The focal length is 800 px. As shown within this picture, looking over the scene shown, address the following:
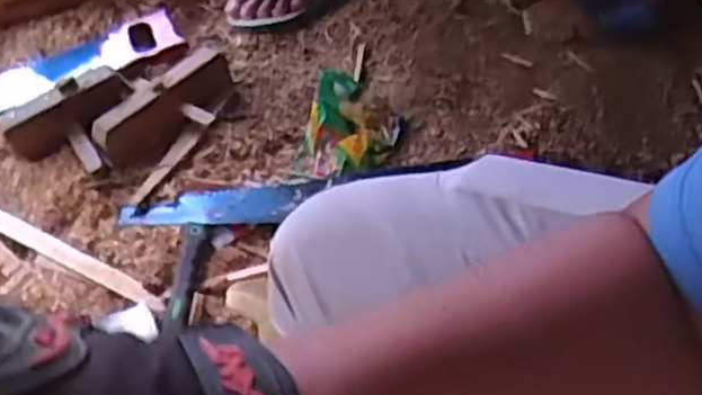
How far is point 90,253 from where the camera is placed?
0.85 metres

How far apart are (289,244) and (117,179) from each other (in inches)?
15.27

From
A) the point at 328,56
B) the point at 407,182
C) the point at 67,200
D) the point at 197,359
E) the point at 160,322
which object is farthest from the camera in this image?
the point at 328,56

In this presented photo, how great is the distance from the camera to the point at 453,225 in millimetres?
565

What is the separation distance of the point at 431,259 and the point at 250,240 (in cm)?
35.3

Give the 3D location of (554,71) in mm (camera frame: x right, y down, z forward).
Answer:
(249, -155, 995)

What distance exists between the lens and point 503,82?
1.00 m

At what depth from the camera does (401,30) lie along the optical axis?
1.04 meters

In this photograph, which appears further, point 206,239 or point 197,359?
point 206,239

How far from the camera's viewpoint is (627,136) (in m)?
0.95

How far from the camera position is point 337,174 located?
91.8cm

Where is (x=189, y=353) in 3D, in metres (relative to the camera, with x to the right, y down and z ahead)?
(-0.051, 0.050, 0.252)

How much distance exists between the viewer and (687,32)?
3.247 feet

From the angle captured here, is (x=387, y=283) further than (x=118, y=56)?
No

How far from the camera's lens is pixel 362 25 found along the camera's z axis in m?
1.07

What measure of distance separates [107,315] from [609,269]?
1.941 feet

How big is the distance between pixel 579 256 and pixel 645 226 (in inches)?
2.23

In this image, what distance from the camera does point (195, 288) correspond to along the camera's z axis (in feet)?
2.75

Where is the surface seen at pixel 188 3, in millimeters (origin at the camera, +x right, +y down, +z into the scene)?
(-231, -276, 1131)

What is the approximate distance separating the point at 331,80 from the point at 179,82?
0.611ft

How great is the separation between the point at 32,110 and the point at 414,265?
55.8 centimetres

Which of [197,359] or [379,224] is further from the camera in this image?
[379,224]

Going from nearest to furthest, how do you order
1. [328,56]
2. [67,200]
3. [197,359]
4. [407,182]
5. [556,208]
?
[197,359] < [556,208] < [407,182] < [67,200] < [328,56]
